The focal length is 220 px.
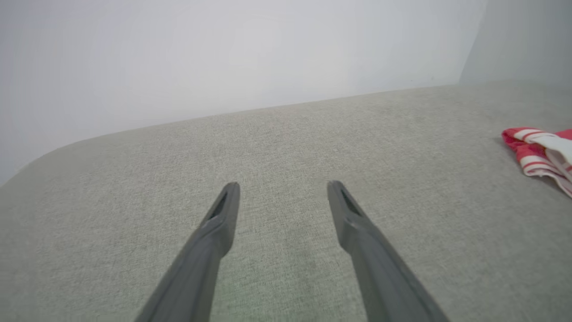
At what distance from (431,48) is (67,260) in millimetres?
801

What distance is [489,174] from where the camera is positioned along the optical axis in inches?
8.18

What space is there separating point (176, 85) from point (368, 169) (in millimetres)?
437

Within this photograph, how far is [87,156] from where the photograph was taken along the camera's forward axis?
0.994 feet

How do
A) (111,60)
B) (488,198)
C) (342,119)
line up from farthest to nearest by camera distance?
1. (111,60)
2. (342,119)
3. (488,198)

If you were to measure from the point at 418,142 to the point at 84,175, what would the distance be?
1.325ft

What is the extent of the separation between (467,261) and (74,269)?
0.969 feet

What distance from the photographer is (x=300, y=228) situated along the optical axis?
0.176 m

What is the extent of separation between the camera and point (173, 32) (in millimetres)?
421

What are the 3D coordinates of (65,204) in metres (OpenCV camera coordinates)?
(-0.233, 0.058, 0.227)

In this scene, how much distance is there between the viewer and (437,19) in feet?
1.784

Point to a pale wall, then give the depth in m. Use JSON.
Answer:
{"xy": [223, 58], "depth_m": 0.471}

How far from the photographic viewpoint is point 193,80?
0.480 m

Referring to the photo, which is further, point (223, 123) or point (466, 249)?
point (223, 123)

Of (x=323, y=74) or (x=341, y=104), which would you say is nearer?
(x=341, y=104)

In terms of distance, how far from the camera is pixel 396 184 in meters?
0.206

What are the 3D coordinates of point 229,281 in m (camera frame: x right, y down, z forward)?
(-0.037, 0.090, 0.150)

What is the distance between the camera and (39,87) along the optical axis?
0.412m
